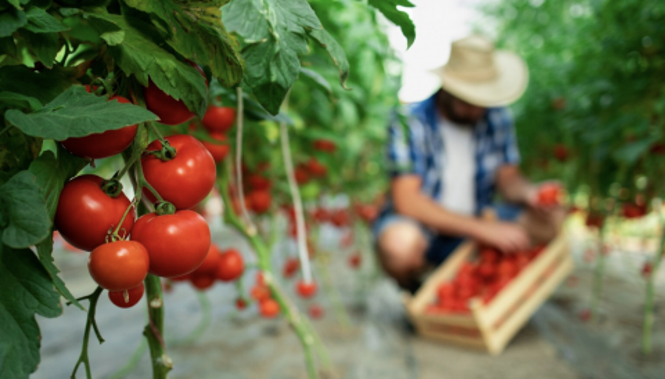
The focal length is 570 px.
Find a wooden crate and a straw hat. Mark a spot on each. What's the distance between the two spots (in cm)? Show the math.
Wooden crate: at (500, 309), depth ≈ 152.8 cm
Straw hat: at (484, 74), depth ≈ 200.6 cm
Difference in the image plane ≈ 73.2 cm
Depth difference = 200.6 - 152.8 = 47.8 cm
Straight-line distance = sqrt(difference in the image plane^2 + depth difference^2) = sqrt(73.2^2 + 47.8^2) = 87.4 cm
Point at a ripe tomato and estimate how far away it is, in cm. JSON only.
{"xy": [89, 212], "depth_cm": 56.0}
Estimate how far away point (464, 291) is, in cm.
169.4
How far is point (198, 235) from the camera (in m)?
0.585
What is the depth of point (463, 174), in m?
2.158
